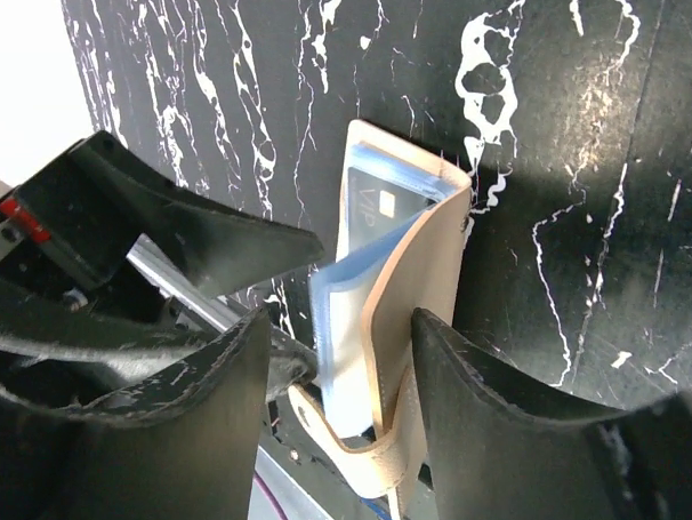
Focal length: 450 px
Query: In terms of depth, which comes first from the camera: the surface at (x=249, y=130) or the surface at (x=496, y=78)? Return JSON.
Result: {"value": "surface at (x=496, y=78)"}
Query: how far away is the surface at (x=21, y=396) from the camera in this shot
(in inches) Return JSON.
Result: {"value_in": 5.5}
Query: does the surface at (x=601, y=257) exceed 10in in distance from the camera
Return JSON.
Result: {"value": false}
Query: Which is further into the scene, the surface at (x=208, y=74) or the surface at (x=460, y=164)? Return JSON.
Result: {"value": "surface at (x=208, y=74)"}
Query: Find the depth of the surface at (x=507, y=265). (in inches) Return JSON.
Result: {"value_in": 7.0}
